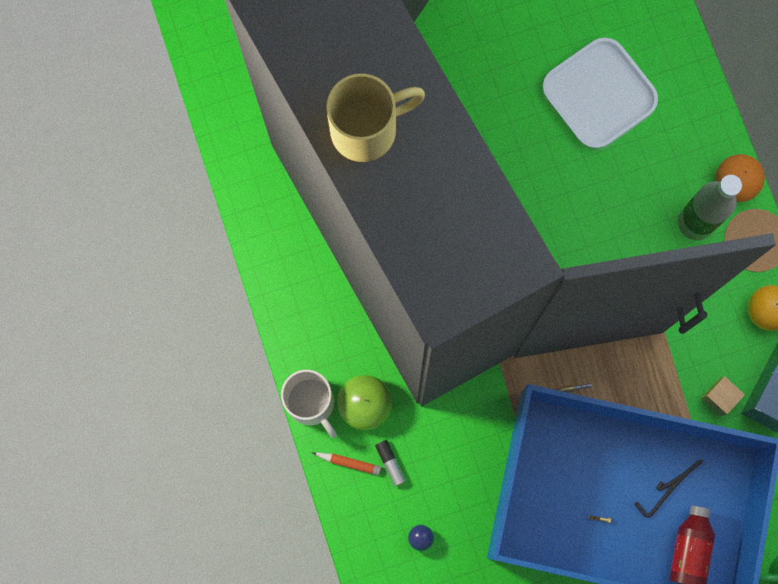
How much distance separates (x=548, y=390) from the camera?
2005 mm

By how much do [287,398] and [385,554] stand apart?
28.2 cm

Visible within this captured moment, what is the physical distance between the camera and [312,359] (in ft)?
7.012

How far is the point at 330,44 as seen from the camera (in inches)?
60.67

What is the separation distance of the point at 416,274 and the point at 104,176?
1.662 meters

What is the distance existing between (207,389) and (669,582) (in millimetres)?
1198

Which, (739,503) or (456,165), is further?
(739,503)

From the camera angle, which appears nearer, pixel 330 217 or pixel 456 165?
pixel 456 165

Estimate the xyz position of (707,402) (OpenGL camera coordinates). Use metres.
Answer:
(0.495, -0.172, -2.112)

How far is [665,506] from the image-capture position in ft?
6.855

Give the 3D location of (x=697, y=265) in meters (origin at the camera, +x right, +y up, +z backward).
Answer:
(0.350, 0.030, -1.544)

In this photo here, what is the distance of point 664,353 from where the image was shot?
7.003 ft

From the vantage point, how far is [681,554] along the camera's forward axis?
6.661 feet

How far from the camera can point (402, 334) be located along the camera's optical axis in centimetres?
169.8

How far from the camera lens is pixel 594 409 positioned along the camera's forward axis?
2.065 meters

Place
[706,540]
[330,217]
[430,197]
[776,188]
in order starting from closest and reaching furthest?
[430,197]
[330,217]
[706,540]
[776,188]

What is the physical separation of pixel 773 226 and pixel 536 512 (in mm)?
592
